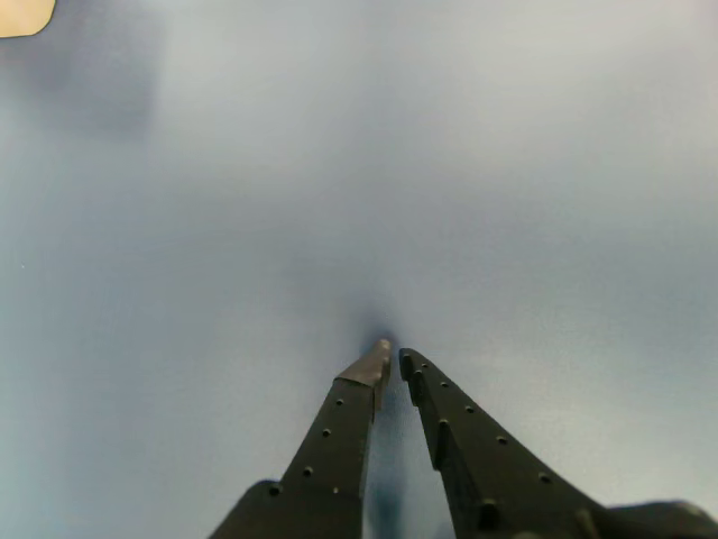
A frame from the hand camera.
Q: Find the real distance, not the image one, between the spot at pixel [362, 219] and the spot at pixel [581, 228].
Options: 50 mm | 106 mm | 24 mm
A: 106 mm
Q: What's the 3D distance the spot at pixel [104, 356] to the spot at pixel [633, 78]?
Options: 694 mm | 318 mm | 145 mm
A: 318 mm
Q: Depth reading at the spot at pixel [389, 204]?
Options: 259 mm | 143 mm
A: 143 mm
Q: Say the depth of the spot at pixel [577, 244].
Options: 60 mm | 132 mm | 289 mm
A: 132 mm
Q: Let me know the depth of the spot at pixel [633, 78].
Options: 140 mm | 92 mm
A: 140 mm
